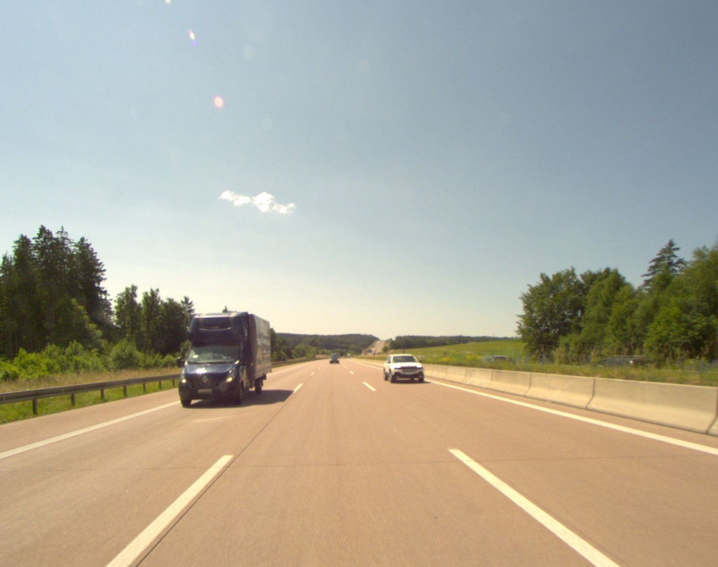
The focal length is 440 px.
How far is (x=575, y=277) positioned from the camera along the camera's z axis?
275 ft

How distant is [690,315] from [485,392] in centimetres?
4221

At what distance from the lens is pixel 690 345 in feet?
163

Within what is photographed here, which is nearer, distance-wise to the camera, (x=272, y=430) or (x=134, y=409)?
(x=272, y=430)

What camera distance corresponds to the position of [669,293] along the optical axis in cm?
5627

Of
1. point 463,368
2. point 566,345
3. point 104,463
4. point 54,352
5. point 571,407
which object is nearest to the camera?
point 104,463

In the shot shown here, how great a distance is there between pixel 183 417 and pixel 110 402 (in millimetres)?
6044

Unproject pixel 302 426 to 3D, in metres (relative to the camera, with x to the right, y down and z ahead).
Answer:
(-1.39, 3.38, 9.80)

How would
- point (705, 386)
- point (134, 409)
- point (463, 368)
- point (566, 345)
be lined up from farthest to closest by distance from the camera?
point (566, 345), point (463, 368), point (134, 409), point (705, 386)

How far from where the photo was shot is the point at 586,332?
70982 mm

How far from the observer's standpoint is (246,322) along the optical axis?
1569cm

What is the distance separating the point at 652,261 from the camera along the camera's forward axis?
268ft

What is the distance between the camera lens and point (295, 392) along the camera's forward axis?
1887 cm

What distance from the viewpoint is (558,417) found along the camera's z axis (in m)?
10.6

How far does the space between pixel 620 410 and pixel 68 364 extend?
202ft

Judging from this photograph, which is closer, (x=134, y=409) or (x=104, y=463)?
(x=104, y=463)

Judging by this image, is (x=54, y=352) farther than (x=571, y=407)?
Yes

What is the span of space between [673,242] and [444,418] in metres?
86.3

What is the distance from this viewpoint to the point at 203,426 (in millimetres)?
9977

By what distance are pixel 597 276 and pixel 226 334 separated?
8267cm

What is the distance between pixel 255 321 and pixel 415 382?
436 inches

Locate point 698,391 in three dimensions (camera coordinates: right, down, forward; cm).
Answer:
(629, 208, 848)

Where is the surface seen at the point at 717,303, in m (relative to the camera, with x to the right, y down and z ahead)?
(36.15, 2.59, 47.94)
